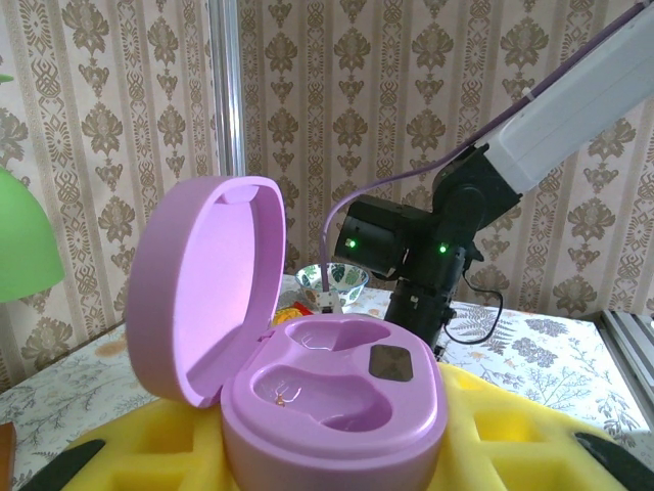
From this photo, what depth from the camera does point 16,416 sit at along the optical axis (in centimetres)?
43.0

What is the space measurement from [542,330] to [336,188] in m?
0.439

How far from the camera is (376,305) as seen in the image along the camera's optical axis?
69.7cm

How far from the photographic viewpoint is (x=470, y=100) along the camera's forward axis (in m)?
0.667

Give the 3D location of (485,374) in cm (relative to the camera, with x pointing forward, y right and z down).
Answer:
(51.0, 20.0, 16.6)

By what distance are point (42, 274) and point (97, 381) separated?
8.58 inches

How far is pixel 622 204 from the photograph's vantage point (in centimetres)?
63.1

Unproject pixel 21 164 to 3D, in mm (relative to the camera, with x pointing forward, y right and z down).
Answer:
(477, -374, -99)

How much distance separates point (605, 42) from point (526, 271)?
0.475 meters

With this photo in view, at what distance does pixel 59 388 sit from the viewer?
47.5 cm

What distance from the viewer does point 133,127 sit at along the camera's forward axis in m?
0.622

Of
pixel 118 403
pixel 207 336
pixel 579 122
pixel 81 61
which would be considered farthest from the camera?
pixel 81 61

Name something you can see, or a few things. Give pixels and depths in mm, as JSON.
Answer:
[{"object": "open purple charging case", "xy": [327, 389], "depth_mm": 78}]

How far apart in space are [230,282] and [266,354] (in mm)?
34

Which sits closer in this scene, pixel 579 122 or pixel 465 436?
pixel 465 436

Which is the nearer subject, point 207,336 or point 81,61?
point 207,336

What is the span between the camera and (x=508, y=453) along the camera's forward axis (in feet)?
0.202

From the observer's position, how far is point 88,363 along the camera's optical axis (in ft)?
1.716
